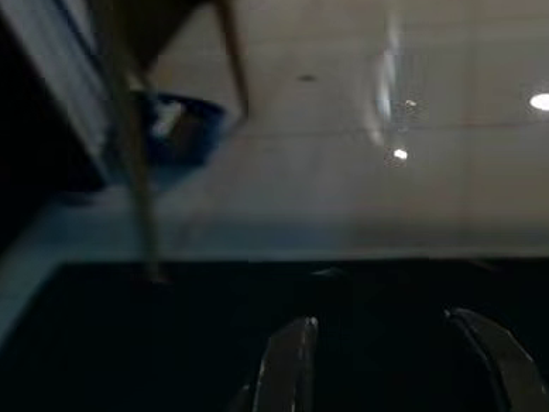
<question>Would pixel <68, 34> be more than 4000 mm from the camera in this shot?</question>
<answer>no</answer>
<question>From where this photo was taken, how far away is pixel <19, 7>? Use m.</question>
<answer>Pixel <19, 7> sits about 1.293 m away.</answer>
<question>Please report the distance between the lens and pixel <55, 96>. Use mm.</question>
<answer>It's about 1378 mm away.</answer>
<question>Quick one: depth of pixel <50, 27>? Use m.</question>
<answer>1.364 m, roughly.</answer>
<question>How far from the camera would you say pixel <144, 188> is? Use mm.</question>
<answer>Approximately 1076 mm.</answer>
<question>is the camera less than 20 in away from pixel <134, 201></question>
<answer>no</answer>
